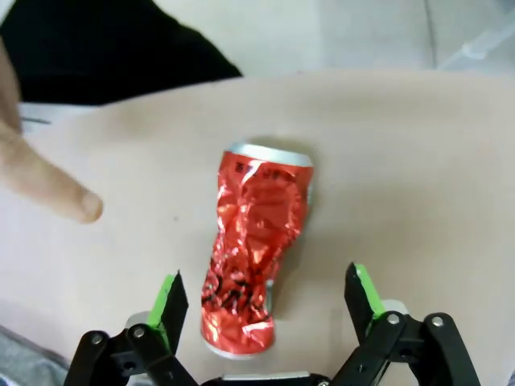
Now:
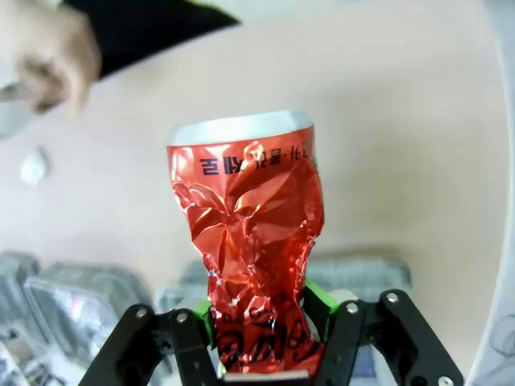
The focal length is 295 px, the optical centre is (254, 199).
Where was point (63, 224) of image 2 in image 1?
out of view
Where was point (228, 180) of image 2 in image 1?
moved
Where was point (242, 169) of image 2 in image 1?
moved
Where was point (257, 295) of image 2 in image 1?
moved
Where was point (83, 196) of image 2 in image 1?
[13, 266]
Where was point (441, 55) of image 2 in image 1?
[500, 168]
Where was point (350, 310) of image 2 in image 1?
on the gripper
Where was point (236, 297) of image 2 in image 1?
moved
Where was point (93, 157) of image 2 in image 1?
[21, 225]
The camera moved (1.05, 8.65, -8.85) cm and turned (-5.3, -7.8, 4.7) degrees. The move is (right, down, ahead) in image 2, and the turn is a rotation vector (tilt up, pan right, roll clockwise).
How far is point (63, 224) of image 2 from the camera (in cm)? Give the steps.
Same point in image 1: out of view, so can't triangulate
Depth ≈ 46.1 cm
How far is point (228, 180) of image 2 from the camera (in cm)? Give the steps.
Same point in image 1: it moved, so can't triangulate
Depth ≈ 9.3 cm
